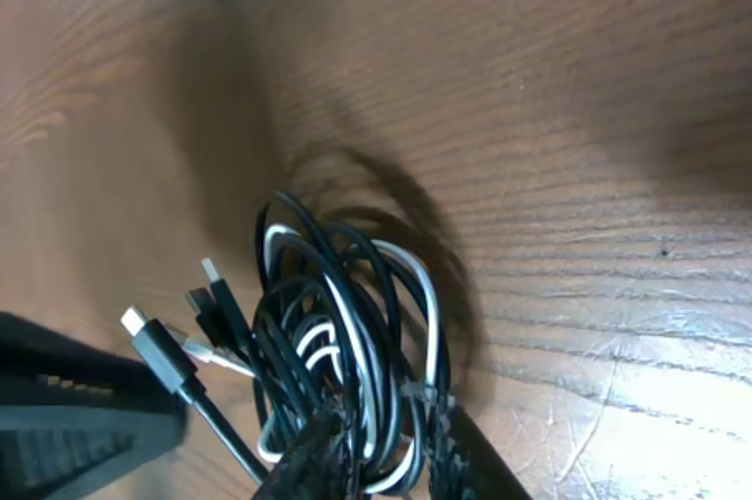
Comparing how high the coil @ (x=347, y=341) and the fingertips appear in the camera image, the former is higher.
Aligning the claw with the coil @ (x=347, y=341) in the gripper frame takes 1.0 cm to the left and 2.6 cm down.
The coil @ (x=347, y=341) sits 7.9 cm from the gripper's fingertips.
